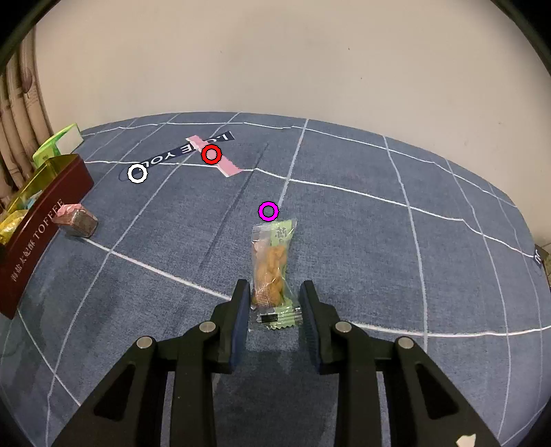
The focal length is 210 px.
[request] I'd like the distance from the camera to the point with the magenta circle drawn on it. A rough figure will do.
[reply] about 7 inches
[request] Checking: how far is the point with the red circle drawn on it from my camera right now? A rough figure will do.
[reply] about 9 inches
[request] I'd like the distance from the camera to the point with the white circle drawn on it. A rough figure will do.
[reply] about 8 inches
